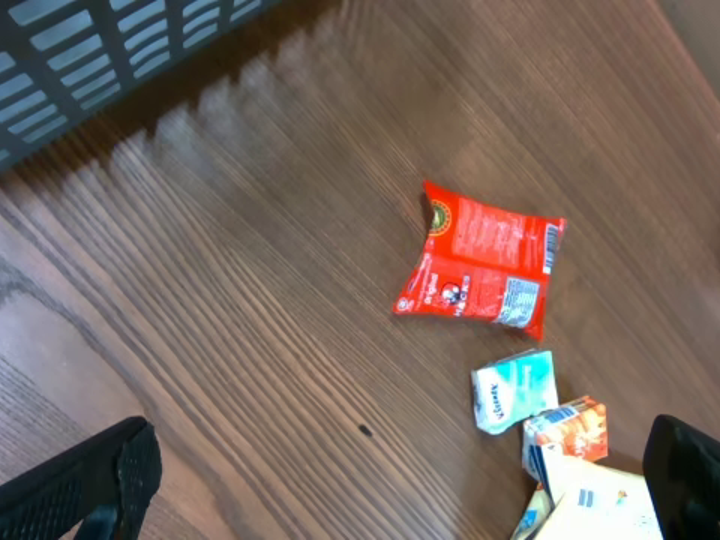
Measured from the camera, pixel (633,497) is 392 millimeters away.
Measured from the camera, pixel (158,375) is 354 millimeters away.
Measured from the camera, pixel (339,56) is 399 millimeters away.
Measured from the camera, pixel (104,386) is 345 millimeters away.
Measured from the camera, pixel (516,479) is 416 millimeters away.
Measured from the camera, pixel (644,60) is 477 millimeters away.
